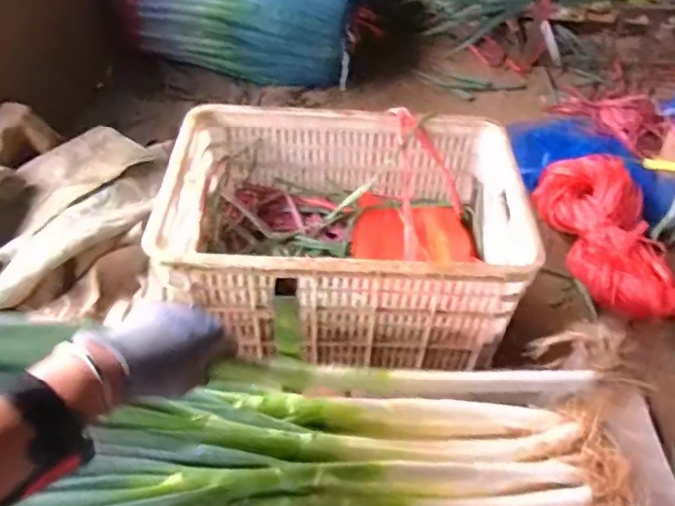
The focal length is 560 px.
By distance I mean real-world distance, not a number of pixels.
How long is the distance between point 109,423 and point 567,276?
2.913 feet

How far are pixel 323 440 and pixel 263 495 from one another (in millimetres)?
89

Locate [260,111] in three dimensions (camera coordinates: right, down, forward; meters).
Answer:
(-0.127, -0.235, 0.947)

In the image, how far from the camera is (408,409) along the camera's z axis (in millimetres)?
624

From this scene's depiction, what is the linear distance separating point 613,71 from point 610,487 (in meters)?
1.382

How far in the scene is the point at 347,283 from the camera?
0.749 metres

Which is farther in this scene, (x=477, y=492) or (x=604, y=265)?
(x=604, y=265)

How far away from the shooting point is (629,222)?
3.669ft

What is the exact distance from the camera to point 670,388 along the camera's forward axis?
93.0cm

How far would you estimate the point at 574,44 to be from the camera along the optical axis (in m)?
1.700

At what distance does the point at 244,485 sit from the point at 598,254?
2.792 feet

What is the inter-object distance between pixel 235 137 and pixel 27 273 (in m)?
0.397

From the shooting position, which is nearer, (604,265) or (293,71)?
(604,265)

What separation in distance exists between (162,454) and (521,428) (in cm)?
38.7

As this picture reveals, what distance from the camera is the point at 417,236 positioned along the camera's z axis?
0.975 metres

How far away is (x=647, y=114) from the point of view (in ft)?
4.408

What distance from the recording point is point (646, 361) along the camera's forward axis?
0.976 meters

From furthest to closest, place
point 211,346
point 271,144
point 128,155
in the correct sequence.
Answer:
point 128,155
point 271,144
point 211,346

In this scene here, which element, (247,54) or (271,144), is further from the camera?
(247,54)

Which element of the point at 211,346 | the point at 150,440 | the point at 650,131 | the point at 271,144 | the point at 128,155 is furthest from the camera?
the point at 650,131

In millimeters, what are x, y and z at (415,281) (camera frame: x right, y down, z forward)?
(104, 38, 746)

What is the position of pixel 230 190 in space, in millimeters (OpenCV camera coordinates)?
(-190, -111, 1017)

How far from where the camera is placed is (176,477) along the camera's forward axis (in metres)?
0.476
